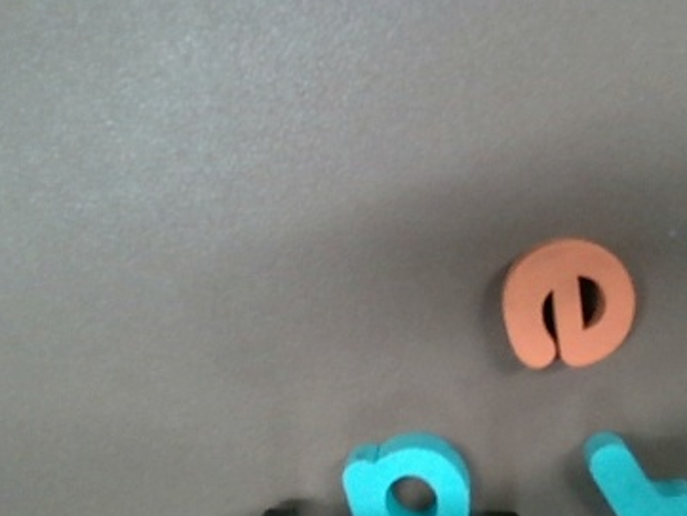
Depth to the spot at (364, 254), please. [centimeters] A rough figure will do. 15
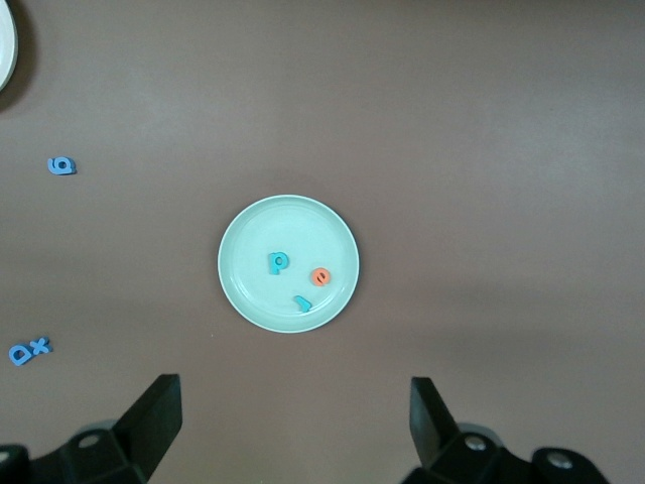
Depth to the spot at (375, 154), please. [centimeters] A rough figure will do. 55
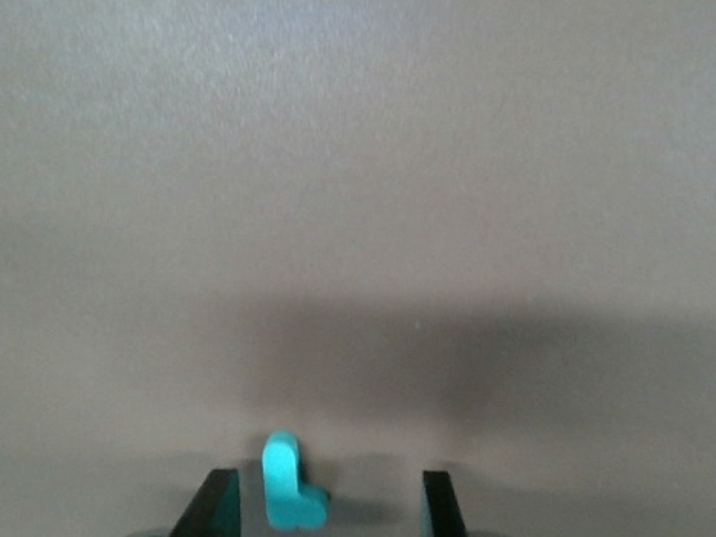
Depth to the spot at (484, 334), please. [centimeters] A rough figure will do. 16
